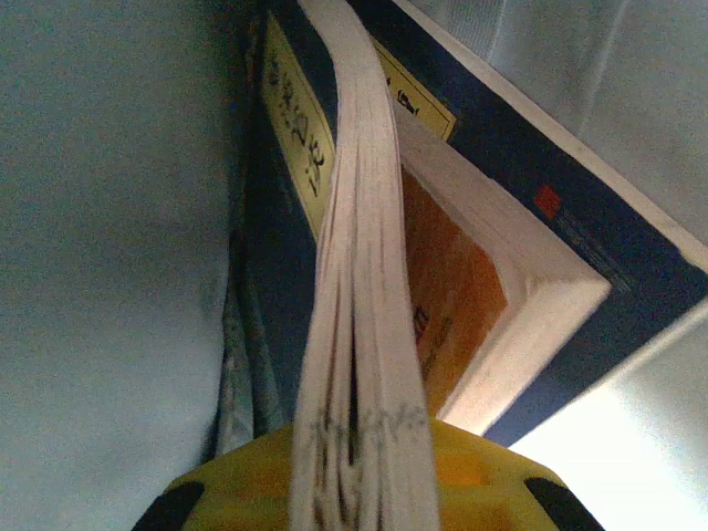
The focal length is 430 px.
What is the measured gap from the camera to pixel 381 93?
0.272 feet

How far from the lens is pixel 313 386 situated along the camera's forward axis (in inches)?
2.39

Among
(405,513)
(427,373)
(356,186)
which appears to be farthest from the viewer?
(427,373)

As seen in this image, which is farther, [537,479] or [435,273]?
[435,273]

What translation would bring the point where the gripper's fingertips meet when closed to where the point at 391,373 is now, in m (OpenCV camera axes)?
(0.004, -0.020, -0.032)

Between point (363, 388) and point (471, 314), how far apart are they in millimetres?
32

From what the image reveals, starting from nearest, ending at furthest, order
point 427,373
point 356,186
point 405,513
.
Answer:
point 405,513 < point 356,186 < point 427,373

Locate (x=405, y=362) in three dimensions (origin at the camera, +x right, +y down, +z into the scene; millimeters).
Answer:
(7, 14, 62)

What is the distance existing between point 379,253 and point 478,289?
0.077 feet

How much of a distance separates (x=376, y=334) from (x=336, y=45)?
2.43 inches

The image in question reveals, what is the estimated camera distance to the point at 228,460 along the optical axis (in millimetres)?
69

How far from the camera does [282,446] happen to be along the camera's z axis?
73 mm

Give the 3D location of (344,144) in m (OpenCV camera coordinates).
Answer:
(-0.002, -0.022, 0.078)

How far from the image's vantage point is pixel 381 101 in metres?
0.08

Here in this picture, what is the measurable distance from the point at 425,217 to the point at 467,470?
48mm

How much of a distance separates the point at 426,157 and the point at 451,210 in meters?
0.02

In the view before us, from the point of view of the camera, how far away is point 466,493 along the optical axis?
0.06 meters

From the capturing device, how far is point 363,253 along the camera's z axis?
0.07 meters

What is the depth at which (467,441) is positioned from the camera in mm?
74

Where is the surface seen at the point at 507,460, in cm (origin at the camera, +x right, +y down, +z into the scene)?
(2.4, 3.1, 6.7)

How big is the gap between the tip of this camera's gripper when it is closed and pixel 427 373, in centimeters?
1.9

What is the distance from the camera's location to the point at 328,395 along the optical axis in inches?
2.43

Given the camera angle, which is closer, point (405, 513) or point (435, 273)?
point (405, 513)
